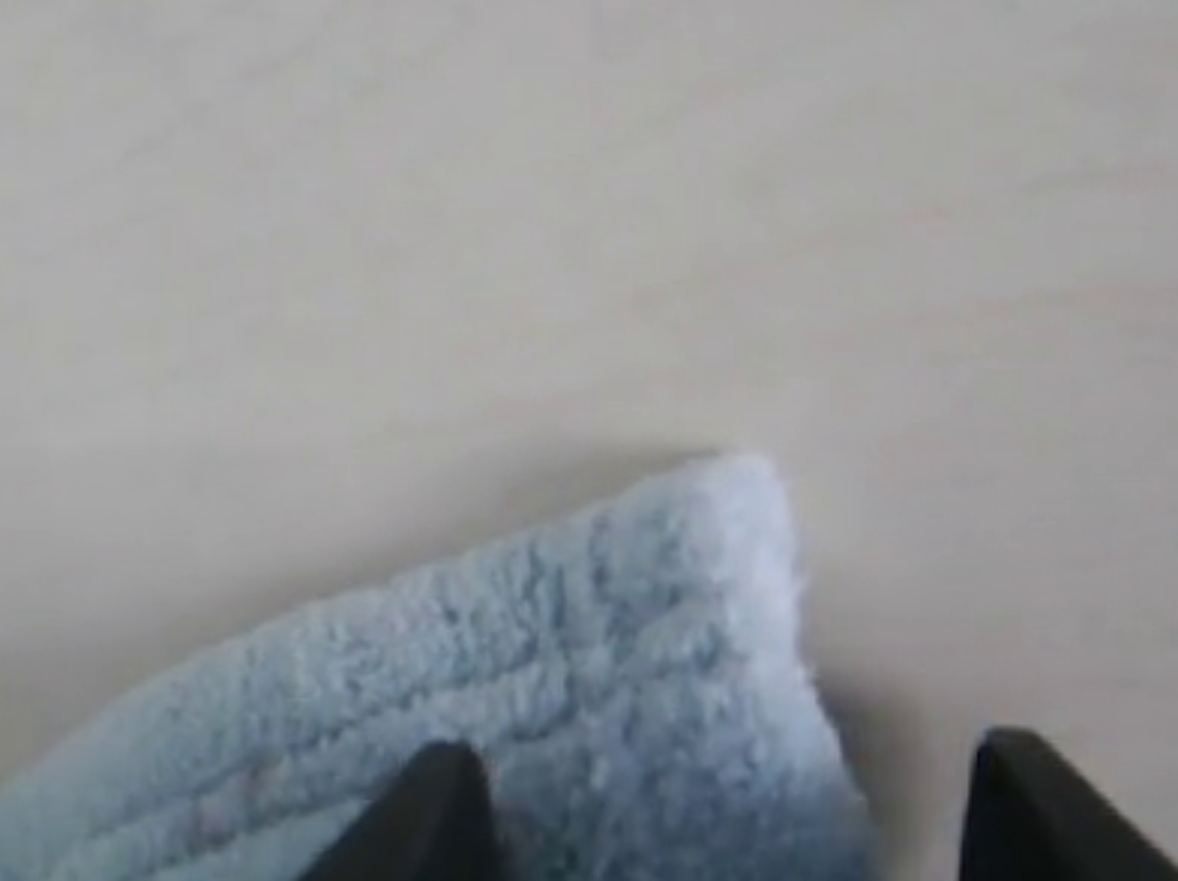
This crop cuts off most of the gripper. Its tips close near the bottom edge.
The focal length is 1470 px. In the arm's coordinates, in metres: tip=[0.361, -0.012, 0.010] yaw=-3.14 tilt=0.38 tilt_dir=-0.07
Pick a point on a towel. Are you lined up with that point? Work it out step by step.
Towel: pixel (648, 696)
Going straight down, the gripper lands at: (733, 834)
Gap right in the picture: about -0.009 m
Gap up in the picture: about 0.009 m
Picture right, in the arm's axes = (cos(yaw), sin(yaw)) = (cos(-3.14), sin(-3.14)) = (-1.000, -0.002)
Picture up, in the arm's axes = (-sin(yaw), cos(yaw)) = (0.002, -1.000)
Move = gap right * picture right + gap up * picture up = -0.009 * (-1.000, -0.002) + 0.009 * (0.002, -1.000) = (0.009, -0.009) m
New position = tip + move = (0.361, -0.012) + (0.009, -0.009) = (0.370, -0.021) m
Distance to move = sqrt(0.009^2 + (-0.009)^2) = 0.013 m
Lined up (within 0.02 m)? 0.013 < 0.02, so yes
